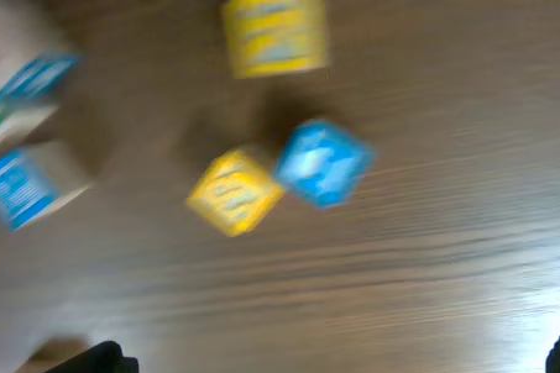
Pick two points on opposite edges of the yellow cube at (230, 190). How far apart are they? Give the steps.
Actual size: about 3.6 cm
Edge pixels: (207, 172), (263, 216)
Size in pixels = sqrt((263 - 207)^2 + (216 - 172)^2) = 71 px
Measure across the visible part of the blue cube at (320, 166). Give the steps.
Actual size: about 3.6 cm
Edge pixels: (302, 195), (342, 131)
Size in pixels = sqrt((342 - 302)^2 + (195 - 131)^2) = 75 px
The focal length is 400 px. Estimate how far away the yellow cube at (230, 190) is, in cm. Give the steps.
Depth = focal length * actual size / size in pixels = 400 * 3.6 / 71 = 20.3 cm
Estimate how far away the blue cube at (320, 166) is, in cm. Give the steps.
Depth = focal length * actual size / size in pixels = 400 * 3.6 / 75 = 19.2 cm
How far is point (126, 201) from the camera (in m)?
0.236
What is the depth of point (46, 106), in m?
0.213
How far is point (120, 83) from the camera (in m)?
0.214
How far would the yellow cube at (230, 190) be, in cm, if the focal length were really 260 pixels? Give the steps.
Depth = focal length * actual size / size in pixels = 260 * 3.6 / 71 = 13.2 cm
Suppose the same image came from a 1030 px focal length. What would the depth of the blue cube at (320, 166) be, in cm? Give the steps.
Depth = focal length * actual size / size in pixels = 1030 * 3.6 / 75 = 49.4 cm
